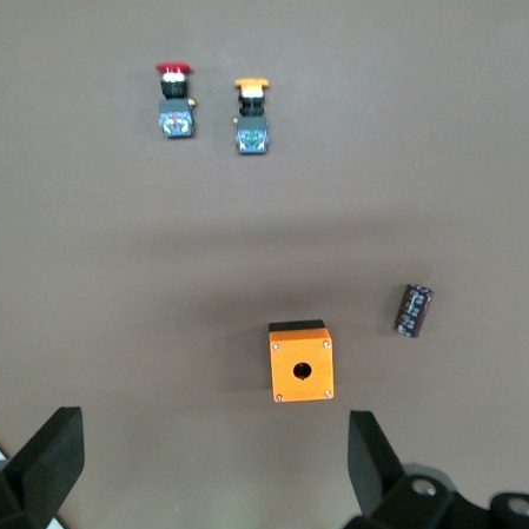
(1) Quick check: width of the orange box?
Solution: 7.0 centimeters
